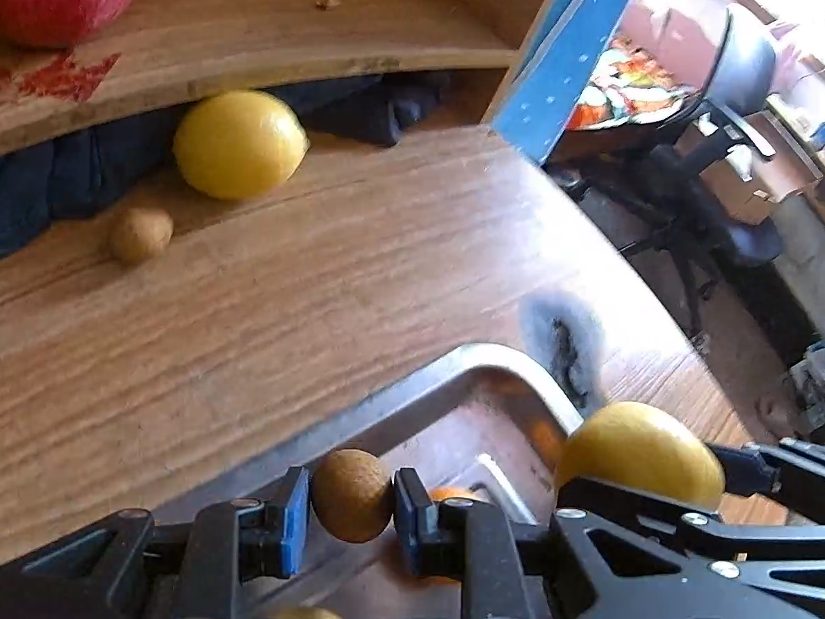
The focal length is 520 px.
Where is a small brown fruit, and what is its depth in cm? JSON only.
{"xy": [350, 496], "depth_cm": 13.5}
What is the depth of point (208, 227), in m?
0.234
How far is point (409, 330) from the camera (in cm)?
23.4
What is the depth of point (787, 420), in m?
1.412
